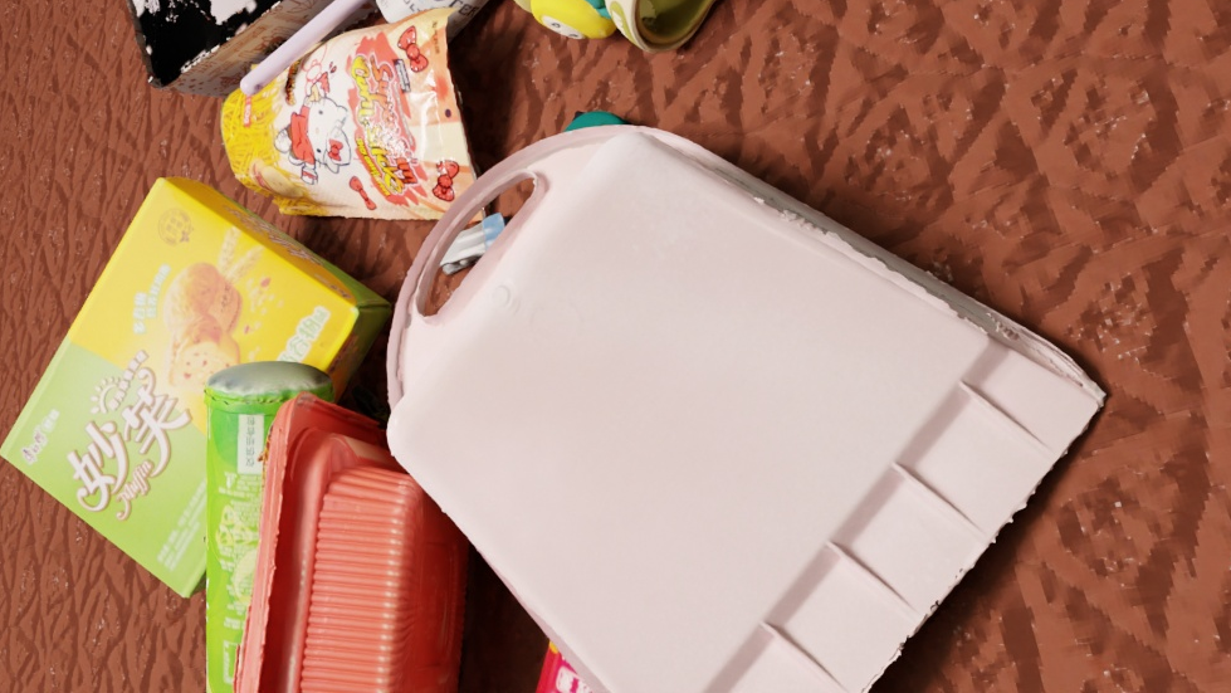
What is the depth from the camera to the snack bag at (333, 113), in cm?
73.9
